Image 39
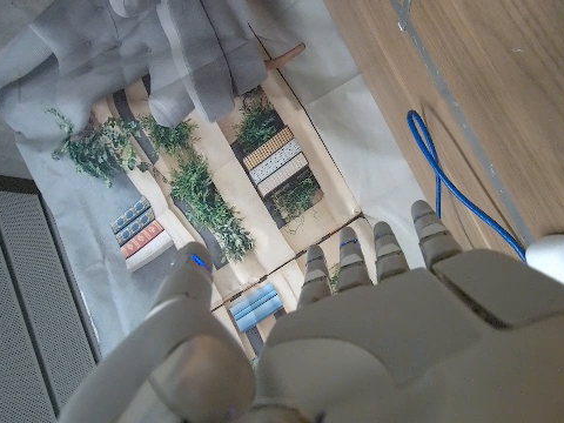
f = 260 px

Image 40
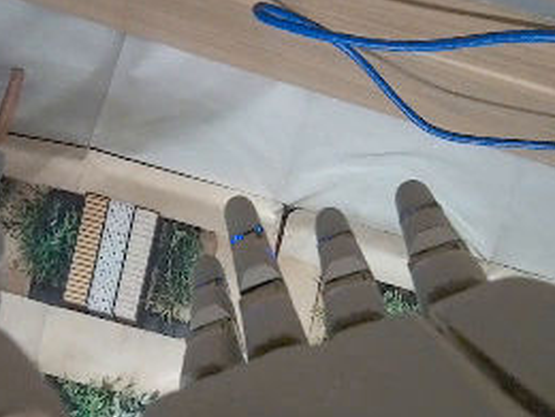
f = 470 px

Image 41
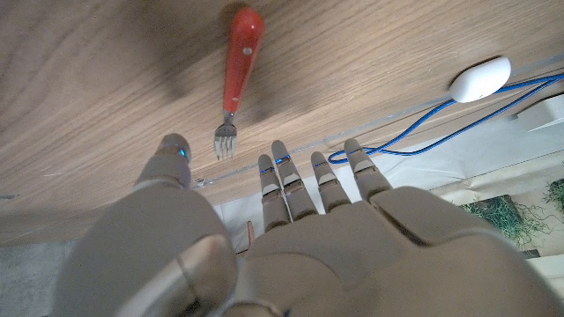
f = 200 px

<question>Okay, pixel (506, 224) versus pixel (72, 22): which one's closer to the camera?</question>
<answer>Pixel (72, 22)</answer>
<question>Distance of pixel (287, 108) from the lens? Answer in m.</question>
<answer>Approx. 0.214 m</answer>
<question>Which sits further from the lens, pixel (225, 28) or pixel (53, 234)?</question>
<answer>Pixel (53, 234)</answer>
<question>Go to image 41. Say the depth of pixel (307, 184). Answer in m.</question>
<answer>Approx. 0.613 m</answer>
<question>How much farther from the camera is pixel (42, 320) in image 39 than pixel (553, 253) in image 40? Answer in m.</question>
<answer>0.664 m</answer>
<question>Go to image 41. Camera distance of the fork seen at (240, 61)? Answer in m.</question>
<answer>Approx. 0.124 m</answer>
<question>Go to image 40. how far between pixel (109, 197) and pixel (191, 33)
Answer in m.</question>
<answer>Approx. 0.201 m</answer>
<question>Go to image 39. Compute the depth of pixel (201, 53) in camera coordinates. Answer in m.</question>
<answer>Approx. 0.693 m</answer>
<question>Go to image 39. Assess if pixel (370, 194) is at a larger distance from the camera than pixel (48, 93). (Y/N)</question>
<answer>N</answer>
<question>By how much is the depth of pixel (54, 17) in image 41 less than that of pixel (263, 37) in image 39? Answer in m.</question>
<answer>0.561 m</answer>
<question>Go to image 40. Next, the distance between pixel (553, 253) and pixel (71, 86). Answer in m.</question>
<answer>Approx. 0.600 m</answer>
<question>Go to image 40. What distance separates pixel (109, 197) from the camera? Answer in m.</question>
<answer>Approx. 0.555 m</answer>
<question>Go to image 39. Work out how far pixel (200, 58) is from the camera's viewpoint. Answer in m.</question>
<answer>Approx. 0.689 m</answer>
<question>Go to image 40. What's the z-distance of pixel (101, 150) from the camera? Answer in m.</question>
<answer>Approx. 0.556 m</answer>
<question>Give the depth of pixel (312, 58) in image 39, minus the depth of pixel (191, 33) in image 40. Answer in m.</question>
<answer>0.102 m</answer>
